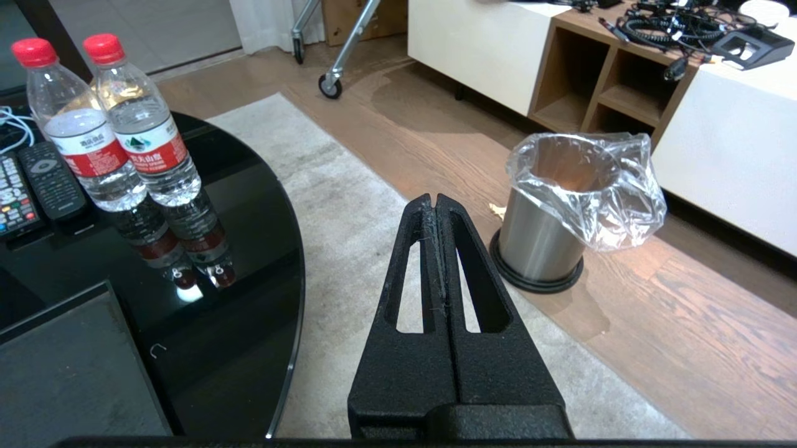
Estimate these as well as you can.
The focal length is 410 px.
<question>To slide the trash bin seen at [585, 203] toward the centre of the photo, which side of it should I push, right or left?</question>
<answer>right</answer>
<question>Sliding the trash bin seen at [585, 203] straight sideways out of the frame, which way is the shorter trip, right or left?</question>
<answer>right</answer>
